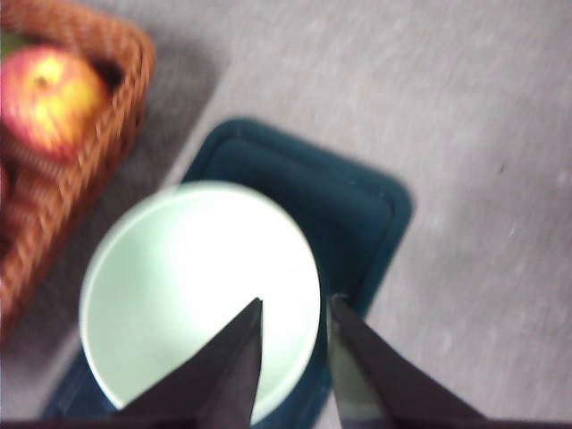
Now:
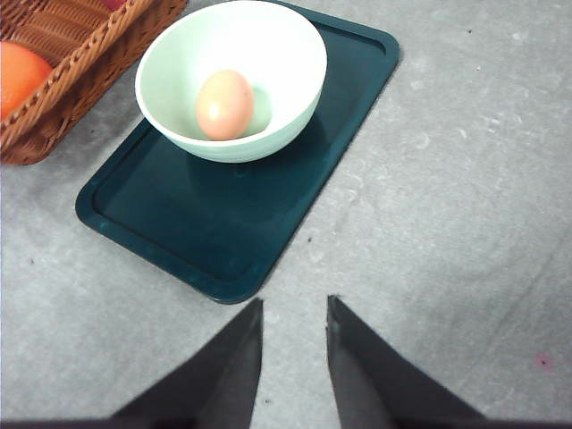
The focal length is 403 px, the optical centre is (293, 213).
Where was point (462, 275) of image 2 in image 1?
out of view
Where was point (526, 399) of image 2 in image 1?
out of view
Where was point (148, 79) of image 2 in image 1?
[98, 316]
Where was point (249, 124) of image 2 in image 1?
hidden
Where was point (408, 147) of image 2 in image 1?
[423, 353]
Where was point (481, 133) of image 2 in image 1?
[512, 336]
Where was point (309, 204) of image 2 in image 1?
out of view
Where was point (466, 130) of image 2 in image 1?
[493, 330]
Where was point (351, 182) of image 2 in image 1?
hidden
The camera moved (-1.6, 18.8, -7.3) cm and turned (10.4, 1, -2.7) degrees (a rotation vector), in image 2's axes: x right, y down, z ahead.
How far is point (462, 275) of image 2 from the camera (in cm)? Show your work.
In image 1: out of view, so can't triangulate
Depth by eye ≈ 26.3 cm
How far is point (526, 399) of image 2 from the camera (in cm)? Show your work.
In image 1: out of view, so can't triangulate
Depth by eye ≈ 22.9 cm
